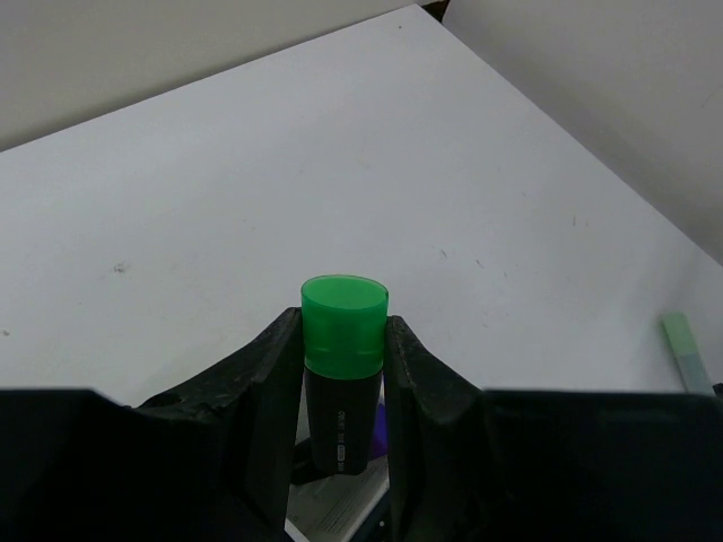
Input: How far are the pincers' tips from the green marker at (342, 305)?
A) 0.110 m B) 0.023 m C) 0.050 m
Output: B
